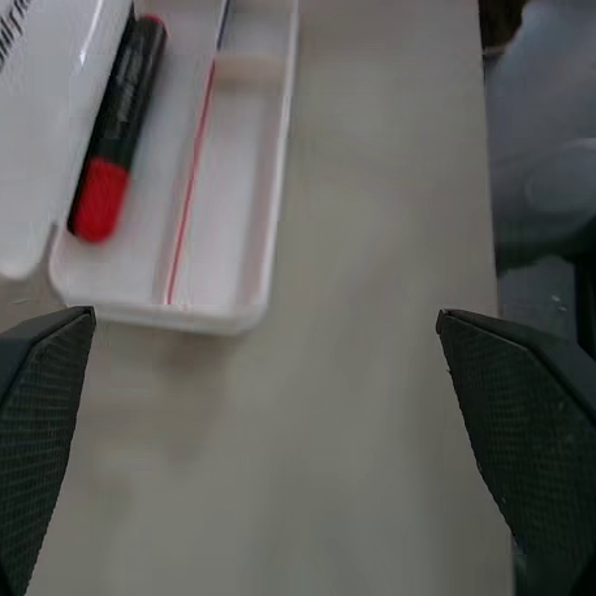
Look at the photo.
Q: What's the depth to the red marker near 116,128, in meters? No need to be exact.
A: Approximately 0.23 m.
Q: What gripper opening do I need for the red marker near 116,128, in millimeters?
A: Approximately 19 mm.
